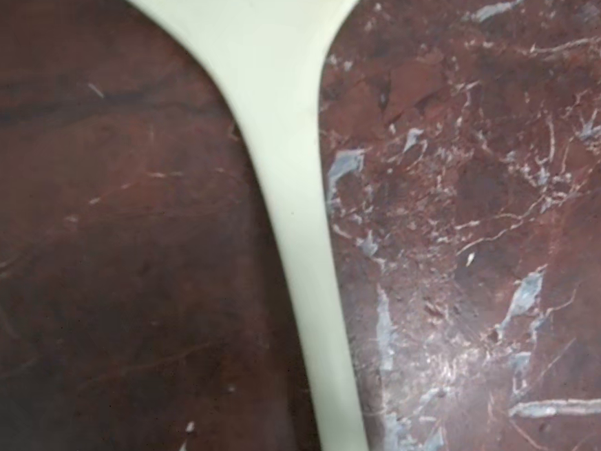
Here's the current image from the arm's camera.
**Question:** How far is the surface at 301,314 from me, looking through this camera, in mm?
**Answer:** approximately 110 millimeters

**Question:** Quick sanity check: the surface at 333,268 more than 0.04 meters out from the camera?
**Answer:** yes

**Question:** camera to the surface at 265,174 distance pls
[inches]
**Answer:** approximately 4.2 inches

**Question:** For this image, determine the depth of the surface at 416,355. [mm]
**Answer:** approximately 122 millimeters

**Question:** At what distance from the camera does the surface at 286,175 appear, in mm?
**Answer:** approximately 107 millimeters

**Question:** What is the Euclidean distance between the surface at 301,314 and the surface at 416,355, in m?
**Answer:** approximately 0.036 meters

